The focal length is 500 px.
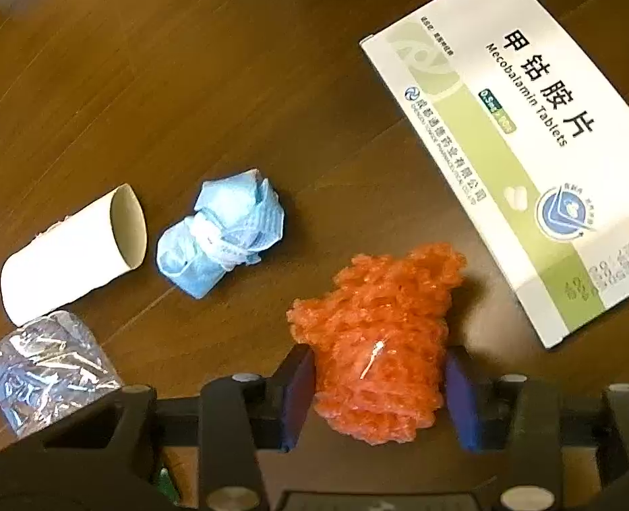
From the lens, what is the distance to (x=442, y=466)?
18.5 centimetres

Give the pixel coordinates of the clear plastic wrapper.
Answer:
(48,369)

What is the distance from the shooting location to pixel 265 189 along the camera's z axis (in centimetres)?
22.2

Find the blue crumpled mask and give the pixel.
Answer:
(223, 234)

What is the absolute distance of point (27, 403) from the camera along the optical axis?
0.25 meters

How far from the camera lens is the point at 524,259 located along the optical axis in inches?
6.76

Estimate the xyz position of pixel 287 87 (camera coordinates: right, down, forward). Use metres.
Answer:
(-0.016, -0.087, 0.257)

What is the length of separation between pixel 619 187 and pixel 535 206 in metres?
0.03

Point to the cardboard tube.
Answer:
(71, 254)

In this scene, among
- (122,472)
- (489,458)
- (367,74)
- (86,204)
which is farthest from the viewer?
(86,204)

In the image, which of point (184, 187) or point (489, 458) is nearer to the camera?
point (489, 458)

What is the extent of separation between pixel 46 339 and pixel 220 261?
0.13m

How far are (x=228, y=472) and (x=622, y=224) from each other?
0.505 ft

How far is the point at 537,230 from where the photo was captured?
0.17 metres

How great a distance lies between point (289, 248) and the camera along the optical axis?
9.24 inches

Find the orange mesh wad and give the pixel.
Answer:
(378, 338)

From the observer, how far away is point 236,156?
262mm

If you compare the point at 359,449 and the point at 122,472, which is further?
the point at 359,449

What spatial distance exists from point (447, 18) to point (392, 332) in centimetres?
14.2

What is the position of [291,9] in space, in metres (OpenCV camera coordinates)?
(-0.017, -0.140, 0.271)

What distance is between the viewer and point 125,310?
10.84 inches

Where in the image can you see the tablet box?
(530, 149)
